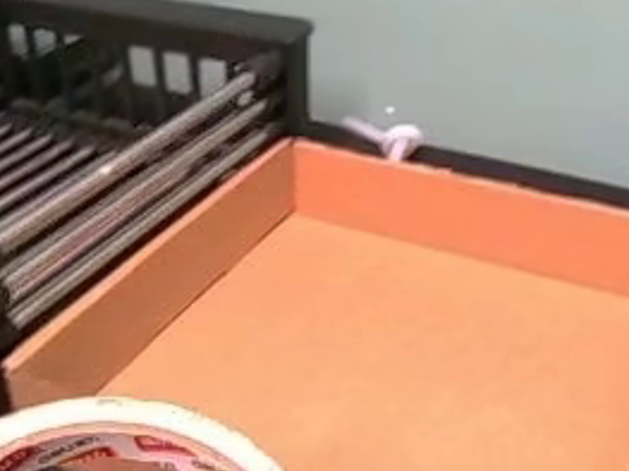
- What's the range from the camera to the surface at (625, 433) (inches)?
- 13.0 inches
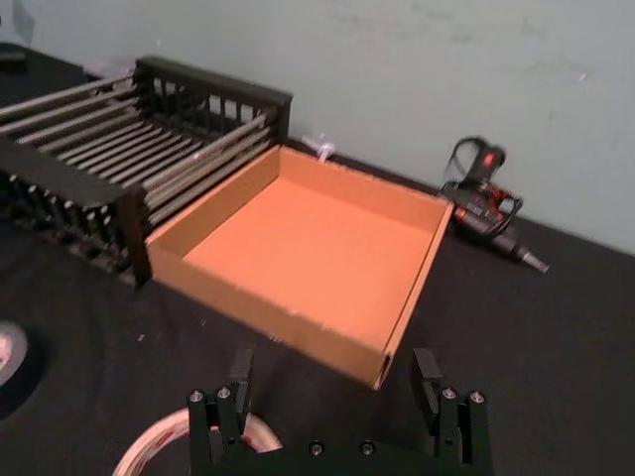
- What's the range from the camera to the surface at (446, 14) (inches)?
- 15.3 inches
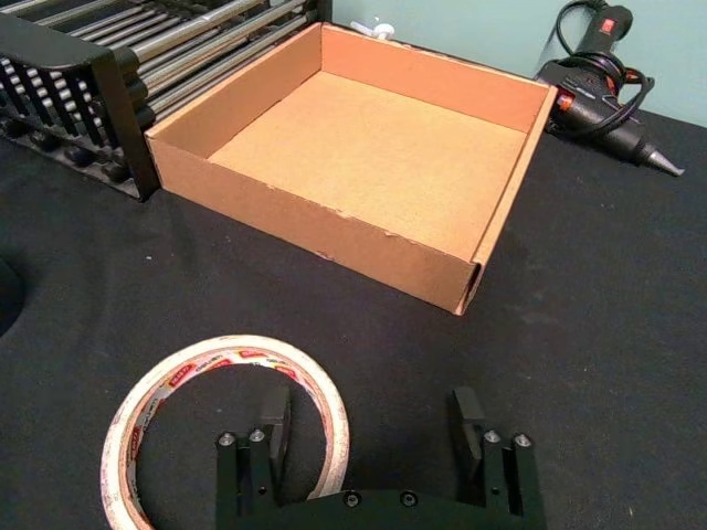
- What's the range from the camera to the surface at (431, 433) (inches)?
- 7.1 inches
